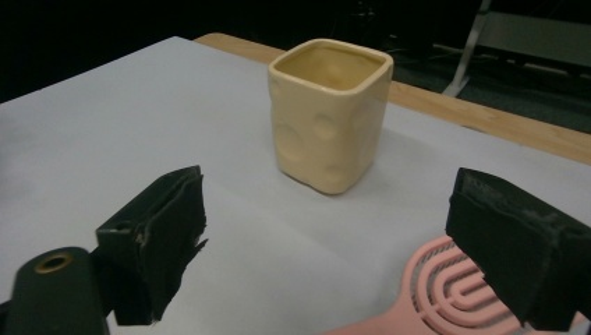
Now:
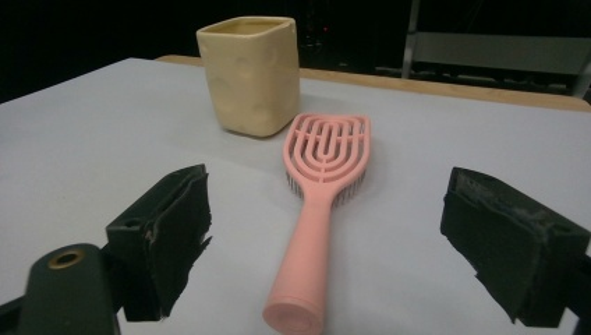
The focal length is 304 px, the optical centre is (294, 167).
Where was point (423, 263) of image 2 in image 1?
out of view
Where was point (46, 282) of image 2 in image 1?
on the gripper
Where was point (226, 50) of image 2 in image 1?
[305, 101]
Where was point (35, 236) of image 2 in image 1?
hidden
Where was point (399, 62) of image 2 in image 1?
[460, 42]
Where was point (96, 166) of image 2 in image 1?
hidden
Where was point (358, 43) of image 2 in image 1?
[417, 17]
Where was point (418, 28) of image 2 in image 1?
[492, 7]
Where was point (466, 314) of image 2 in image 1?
out of view
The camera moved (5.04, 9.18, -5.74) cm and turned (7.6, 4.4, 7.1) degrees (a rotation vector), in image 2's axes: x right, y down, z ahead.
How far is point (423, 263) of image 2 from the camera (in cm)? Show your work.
In image 1: out of view, so can't triangulate
Depth ≈ 19.8 cm
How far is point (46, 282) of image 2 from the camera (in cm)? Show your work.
In image 1: it moves with the camera, so can't triangulate
Depth ≈ 5.3 cm
